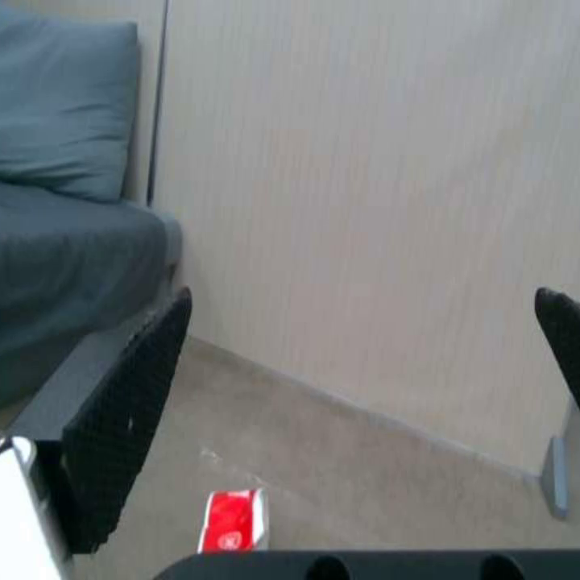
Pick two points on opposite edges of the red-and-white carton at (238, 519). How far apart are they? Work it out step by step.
True size ≈ 10.8 cm
Endpoints: (202, 522), (268, 518)
Size in pixels = √((268 − 202)² + (522 − 518)²) = 66 px
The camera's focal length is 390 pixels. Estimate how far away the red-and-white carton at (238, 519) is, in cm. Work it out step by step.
Depth = focal length × true size ÷ size in pixels = 390 × 10.8 ÷ 66 = 63.8 cm
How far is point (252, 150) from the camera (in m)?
1.177
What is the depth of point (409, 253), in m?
1.112
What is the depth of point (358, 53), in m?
1.061
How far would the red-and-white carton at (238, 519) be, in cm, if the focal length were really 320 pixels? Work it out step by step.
Depth = focal length × true size ÷ size in pixels = 320 × 10.8 ÷ 66 = 52.4 cm
